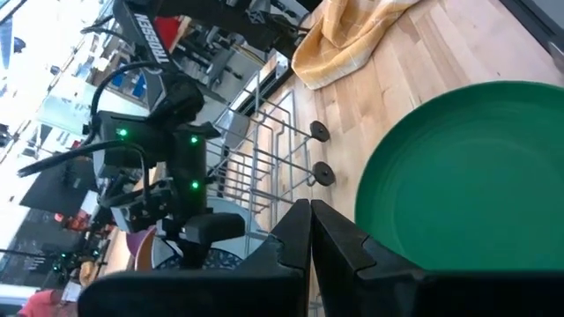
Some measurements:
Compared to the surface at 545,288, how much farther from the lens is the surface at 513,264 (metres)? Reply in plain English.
Depth difference is 0.214 m.

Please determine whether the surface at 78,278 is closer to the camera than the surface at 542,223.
No

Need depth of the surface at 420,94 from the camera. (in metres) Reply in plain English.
0.411 m, roughly.

